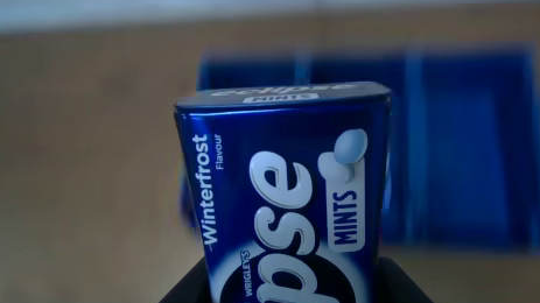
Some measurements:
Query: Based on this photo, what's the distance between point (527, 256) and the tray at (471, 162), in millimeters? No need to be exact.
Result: 98 millimetres
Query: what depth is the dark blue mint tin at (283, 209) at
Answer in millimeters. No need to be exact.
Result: 65 millimetres
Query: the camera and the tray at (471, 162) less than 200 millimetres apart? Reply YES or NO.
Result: NO
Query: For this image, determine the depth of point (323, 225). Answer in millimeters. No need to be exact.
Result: 65 millimetres
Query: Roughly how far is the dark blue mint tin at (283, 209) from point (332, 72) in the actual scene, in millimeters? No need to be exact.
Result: 296 millimetres
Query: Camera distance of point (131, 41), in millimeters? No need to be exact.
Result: 512 millimetres
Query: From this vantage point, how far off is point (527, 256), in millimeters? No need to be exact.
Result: 326 millimetres
